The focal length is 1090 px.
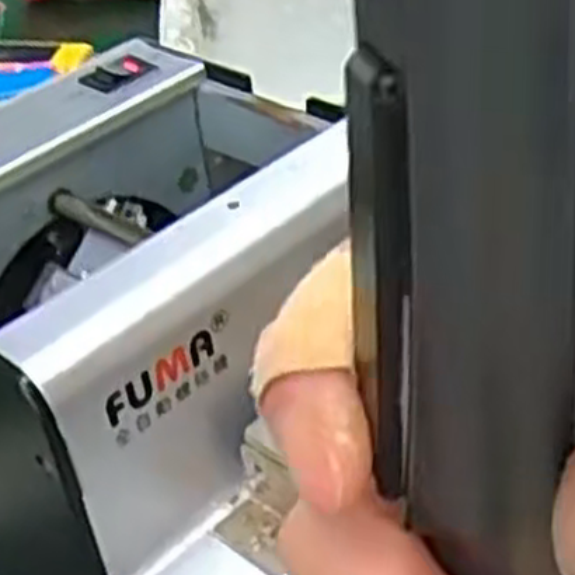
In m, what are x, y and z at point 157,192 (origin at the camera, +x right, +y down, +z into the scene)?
(-0.040, -0.030, 0.343)

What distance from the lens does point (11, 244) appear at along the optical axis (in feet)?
1.017

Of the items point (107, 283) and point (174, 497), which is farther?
point (174, 497)

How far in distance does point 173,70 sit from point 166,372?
4.74 inches

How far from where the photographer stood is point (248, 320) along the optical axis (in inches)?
10.58

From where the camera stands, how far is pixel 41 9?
0.780 m

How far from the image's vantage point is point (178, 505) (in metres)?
0.281

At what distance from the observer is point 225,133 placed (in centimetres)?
33.6

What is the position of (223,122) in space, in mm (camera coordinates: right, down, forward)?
(-20, -51, 335)

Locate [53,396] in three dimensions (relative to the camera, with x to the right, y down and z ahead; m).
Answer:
(-0.049, 0.023, 0.232)

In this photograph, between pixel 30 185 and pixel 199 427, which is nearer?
pixel 199 427

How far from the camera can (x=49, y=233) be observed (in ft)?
1.047

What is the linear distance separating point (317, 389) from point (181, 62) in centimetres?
21.7

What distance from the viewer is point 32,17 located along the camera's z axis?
78.2 centimetres

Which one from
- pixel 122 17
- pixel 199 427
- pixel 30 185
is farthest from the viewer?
pixel 122 17

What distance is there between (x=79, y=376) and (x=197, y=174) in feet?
0.425

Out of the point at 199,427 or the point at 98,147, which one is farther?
the point at 98,147

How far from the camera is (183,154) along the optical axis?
34.6 cm

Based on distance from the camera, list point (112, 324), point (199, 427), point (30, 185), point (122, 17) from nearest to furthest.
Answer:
point (112, 324) < point (199, 427) < point (30, 185) < point (122, 17)

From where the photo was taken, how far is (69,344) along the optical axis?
0.777ft

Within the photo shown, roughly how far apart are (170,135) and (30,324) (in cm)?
11.5
